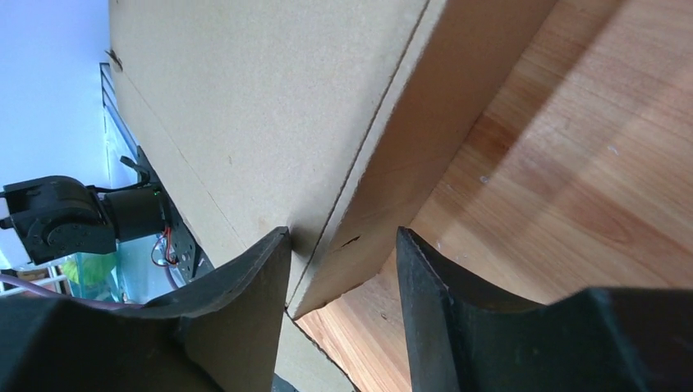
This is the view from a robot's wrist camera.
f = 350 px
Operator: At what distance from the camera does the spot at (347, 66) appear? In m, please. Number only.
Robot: 0.110
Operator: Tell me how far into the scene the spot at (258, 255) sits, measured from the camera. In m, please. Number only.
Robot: 0.108
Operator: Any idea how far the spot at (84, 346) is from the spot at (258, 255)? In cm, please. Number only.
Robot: 7.0
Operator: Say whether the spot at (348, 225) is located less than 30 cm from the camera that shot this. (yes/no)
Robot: yes
